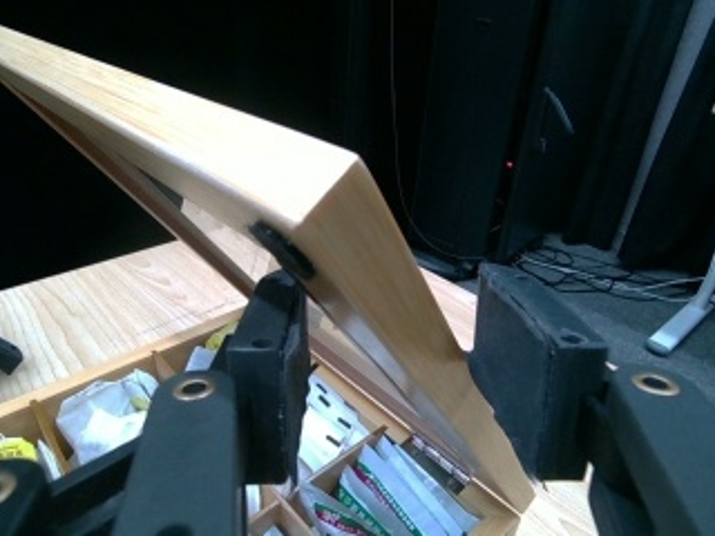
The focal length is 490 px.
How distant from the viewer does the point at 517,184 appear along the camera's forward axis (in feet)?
5.603

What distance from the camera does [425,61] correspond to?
1674 millimetres

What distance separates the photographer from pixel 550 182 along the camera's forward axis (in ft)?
6.149

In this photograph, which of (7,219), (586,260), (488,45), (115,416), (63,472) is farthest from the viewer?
(586,260)

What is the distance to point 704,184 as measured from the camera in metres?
1.809

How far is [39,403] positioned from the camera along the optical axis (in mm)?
266

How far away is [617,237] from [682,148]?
44.5 centimetres

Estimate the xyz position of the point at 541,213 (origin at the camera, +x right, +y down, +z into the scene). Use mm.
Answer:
(740, -220, 1955)

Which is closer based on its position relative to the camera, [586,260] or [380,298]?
[380,298]

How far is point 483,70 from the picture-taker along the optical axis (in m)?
1.557

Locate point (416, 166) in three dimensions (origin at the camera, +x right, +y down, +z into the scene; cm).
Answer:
(22.6, -38.8, 185.7)

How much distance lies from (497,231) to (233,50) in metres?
1.136

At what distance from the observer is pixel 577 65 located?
1623mm

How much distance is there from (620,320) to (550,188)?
55.6 cm

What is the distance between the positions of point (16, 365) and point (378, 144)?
143.6cm

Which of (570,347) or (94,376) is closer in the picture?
(570,347)

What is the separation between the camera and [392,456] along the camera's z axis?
25.2cm
